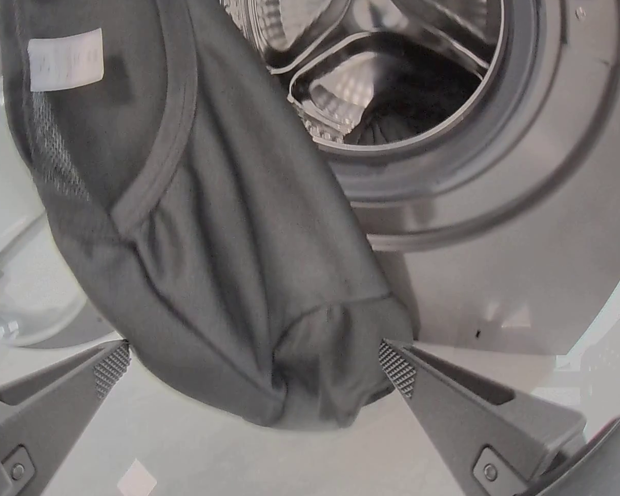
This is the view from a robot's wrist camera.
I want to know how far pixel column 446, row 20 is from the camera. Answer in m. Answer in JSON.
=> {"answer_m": 0.318}
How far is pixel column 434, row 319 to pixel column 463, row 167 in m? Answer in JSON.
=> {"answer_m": 0.241}
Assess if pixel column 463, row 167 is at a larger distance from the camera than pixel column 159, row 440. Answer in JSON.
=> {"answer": false}
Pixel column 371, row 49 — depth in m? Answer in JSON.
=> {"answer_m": 0.391}
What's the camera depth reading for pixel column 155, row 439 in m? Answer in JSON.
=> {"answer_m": 0.417}
